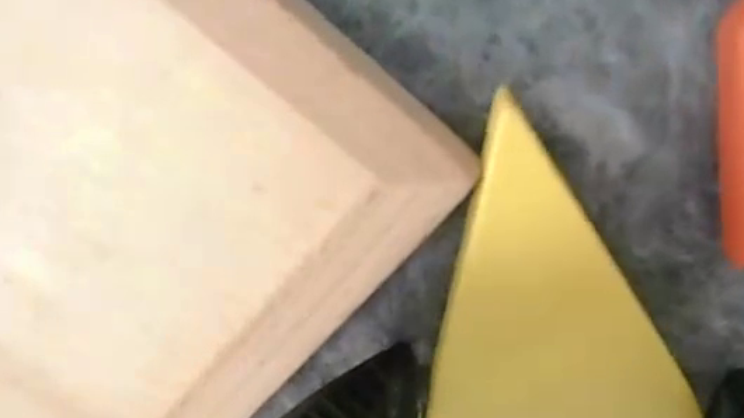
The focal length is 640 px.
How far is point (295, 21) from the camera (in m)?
0.085
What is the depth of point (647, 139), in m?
0.097
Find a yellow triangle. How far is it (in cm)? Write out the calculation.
Position in the image: (541, 309)
Opposite edges: (443, 321), (686, 378)
Apparent size = sqrt((686 - 443)**2 + (378 - 321)**2) = 250 px
Physical size ~ 4.3 cm
Depth = focal length * physical size / apparent size = 640 * 4.3 / 250 = 11.0 cm
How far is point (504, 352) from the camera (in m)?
0.108
